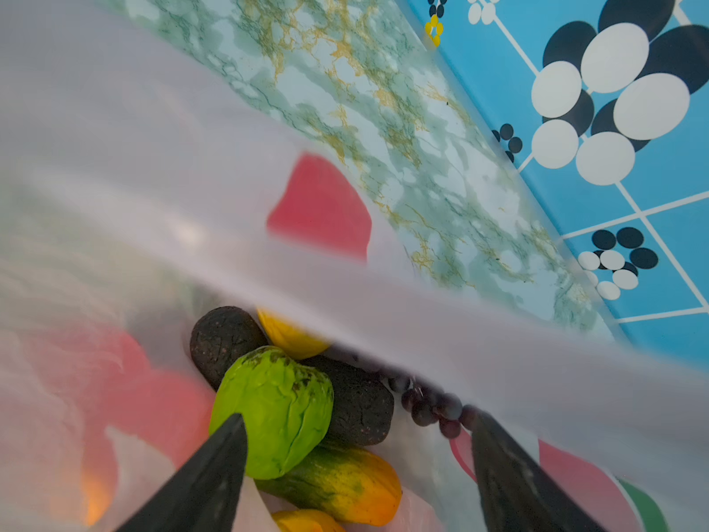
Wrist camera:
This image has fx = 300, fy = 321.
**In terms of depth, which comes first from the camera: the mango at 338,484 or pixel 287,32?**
the mango at 338,484

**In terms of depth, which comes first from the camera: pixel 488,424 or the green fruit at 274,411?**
pixel 488,424

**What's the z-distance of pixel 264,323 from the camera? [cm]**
22.4 centimeters

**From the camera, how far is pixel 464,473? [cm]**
27.8 centimeters

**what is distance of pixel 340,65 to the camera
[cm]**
37.2 centimeters

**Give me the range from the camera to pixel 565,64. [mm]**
328 millimeters

